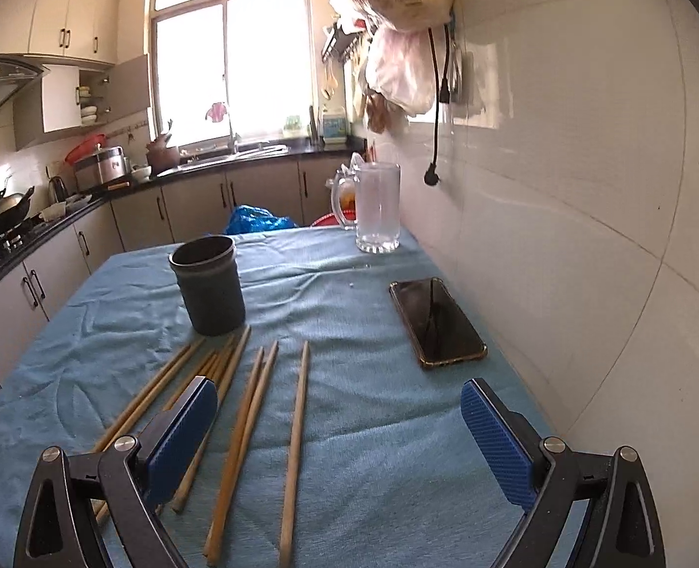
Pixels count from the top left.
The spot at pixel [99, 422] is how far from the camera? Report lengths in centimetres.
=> 21.3
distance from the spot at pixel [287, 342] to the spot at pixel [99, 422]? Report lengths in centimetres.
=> 24.1
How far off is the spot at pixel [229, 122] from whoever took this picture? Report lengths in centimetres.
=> 164.8
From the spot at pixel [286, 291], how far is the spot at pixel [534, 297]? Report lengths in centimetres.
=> 38.5
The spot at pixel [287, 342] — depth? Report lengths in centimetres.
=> 33.8
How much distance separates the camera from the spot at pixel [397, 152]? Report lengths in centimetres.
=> 97.5
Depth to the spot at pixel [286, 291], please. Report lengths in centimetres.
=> 43.2
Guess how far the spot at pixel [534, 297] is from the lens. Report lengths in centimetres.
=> 41.9
